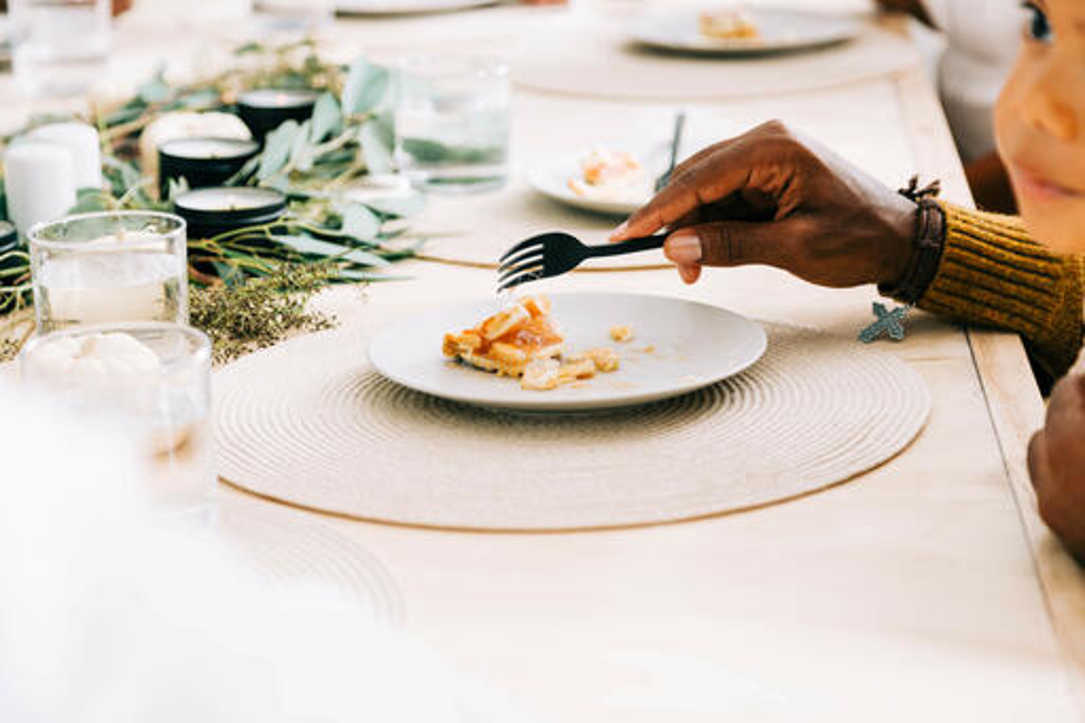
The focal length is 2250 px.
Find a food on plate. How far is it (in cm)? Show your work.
Location: (526, 348)
Edge pixels: (448, 333), (617, 365)
Size in the image = √((617 − 448)² + (365 − 333)²) = 172 px
Actual size ≈ 9.4 cm
Depth = focal length × actual size ÷ size in the image = 2250 × 9.4 ÷ 172 = 123.0 cm
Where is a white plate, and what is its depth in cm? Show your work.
Location: (585, 327)
Edge pixels: (374, 361), (763, 344)
Size in the image = √((763 − 374)² + (361 − 344)²) = 389 px
Actual size ≈ 21.7 cm
Depth = focal length × actual size ÷ size in the image = 2250 × 21.7 ÷ 389 = 125.5 cm
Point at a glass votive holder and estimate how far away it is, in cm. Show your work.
Location: (138, 395)
Edge pixels: (62, 329), (212, 461)
Size in the image = √((212 − 62)² + (461 − 329)²) = 200 px
Actual size ≈ 9.1 cm
Depth = focal length × actual size ÷ size in the image = 2250 × 9.1 ÷ 200 = 102.4 cm
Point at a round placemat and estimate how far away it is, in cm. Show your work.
Location: (560, 459)
Edge pixels: (223, 446), (916, 433)
Size in the image = √((916 − 223)² + (446 − 433)²) = 693 px
Actual size ≈ 35.5 cm
Depth = focal length × actual size ÷ size in the image = 2250 × 35.5 ÷ 693 = 115.3 cm
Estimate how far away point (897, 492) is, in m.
1.094
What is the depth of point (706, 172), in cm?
133.0
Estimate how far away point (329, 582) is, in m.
1.016
